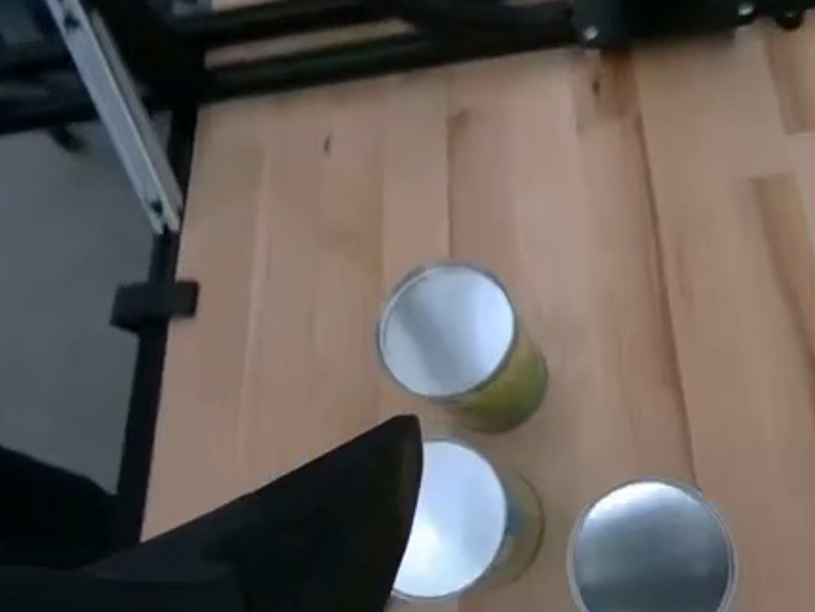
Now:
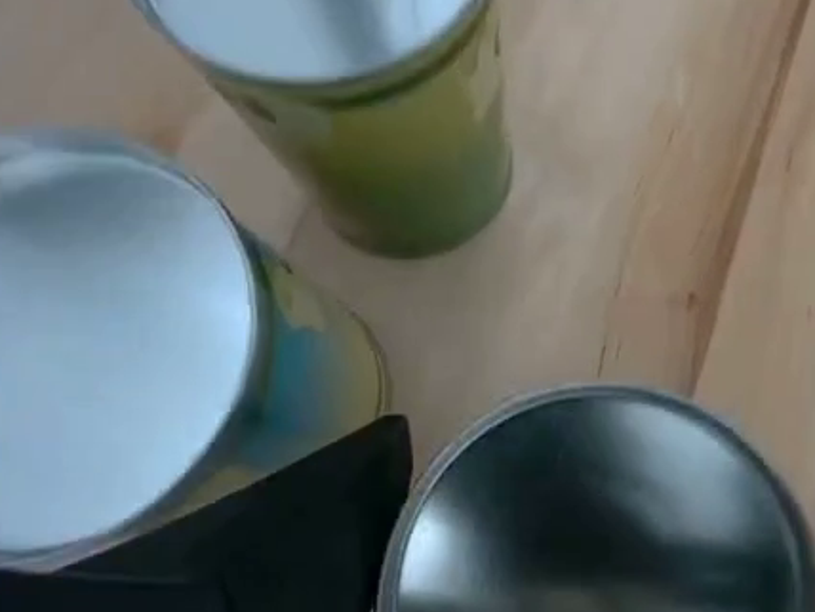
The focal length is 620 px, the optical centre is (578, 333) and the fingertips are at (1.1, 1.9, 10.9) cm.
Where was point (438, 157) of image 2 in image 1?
[520, 381]
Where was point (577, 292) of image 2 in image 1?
[606, 403]
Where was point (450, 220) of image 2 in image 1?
[531, 400]
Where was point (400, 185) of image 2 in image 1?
[508, 400]
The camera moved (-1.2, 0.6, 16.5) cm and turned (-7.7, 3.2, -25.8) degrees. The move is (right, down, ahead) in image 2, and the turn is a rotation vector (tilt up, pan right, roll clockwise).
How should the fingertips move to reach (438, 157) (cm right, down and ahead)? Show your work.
Same point in image 1: (520, 381)
Lens distortion: small
Without the rotation = (520, 381) rotated by (7.7, -3.2, 25.8) degrees = (489, 262)
Shift in y = 262 - 157 = 105 px
Pixels from centre = 262 - 333 = -71 px
Depth = (focal length * move down - pixels from centre * move ahead) / shift = (620 * 0.6 - (-71) * 16.5) / 105 = (372 - (-1171.5)) / 105 = 1543.5 / 105 = 14.7 cm
Right of the camera = (x - centre x) * depth / focal length = (438 - 578) * 14.7 / 620 = -3.3 cm
Down from the camera = (y - centre y) * depth / focal length = (157 - 333) * 14.7 / 620 = -4.2 cm
Offset = (right, down, depth) - fingertips = (-3.3, -4.2, 14.7) - (1.1, 1.9, 10.9) = (-4.4, -6.1, 3.8) cm
Would the fingertips close on that exact spot? no
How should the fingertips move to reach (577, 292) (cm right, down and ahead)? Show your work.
Same point in image 1: (606, 403)
Lens distortion: small, but the shift is too small to rely on once the turn is undone
Depth by eye: about 20.2 cm
Right of the camera = (x - centre x) * depth / focal length = (577 - 578) * 20.2 / 620 = 0.0 cm
Down from the camera = (y - centre y) * depth / focal length = (292 - 333) * 20.2 / 620 = -1.3 cm
Offset = (right, down, depth) - fingertips = (0.0, -1.3, 20.2) - (1.1, 1.9, 10.9) = (-1.1, -3.2, 9.3) cm
Would the fingertips close on that exact spot? no
